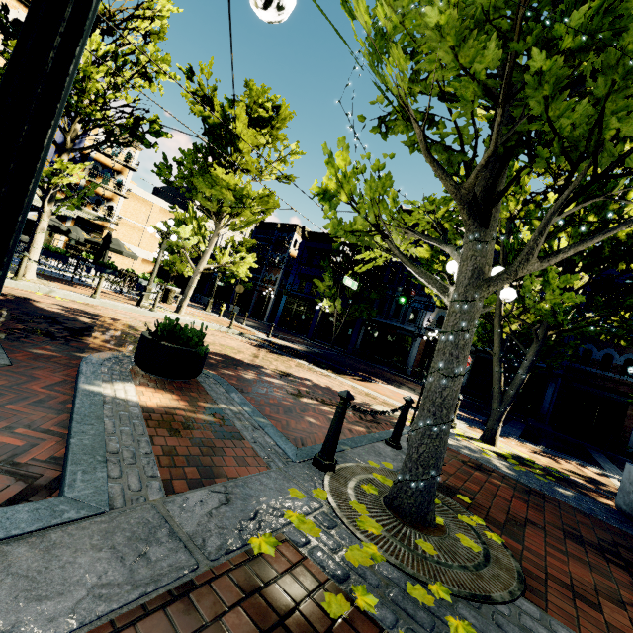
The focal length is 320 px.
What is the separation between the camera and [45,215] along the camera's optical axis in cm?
1023

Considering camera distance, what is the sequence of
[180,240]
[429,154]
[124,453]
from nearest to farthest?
[124,453]
[429,154]
[180,240]

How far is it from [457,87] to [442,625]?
155 inches

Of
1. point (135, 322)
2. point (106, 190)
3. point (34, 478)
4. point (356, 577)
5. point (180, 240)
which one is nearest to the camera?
point (356, 577)

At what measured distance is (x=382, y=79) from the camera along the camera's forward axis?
273 centimetres

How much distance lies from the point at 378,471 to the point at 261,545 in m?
2.18

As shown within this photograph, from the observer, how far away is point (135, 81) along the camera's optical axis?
10242 mm

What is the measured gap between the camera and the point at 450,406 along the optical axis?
299cm

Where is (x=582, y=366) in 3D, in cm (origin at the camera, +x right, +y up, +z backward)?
(1672, -314, -1992)

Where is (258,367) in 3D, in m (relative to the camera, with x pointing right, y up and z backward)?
(-1.60, -1.41, -8.77)

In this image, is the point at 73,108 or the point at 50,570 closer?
the point at 50,570

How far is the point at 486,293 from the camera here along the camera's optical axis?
3.00 metres

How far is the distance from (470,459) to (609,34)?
20.0ft

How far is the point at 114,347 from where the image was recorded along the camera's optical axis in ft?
19.9

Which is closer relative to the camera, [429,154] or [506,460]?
[429,154]

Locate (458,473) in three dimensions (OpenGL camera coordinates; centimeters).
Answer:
(219, -242, -489)

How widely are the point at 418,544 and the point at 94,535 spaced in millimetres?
2341

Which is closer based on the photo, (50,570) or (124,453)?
(50,570)

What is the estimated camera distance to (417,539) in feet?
8.81

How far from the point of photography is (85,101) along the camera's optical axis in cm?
948

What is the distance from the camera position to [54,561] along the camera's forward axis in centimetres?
152

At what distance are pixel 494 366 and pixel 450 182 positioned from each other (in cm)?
655

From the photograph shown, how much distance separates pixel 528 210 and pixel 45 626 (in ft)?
33.4
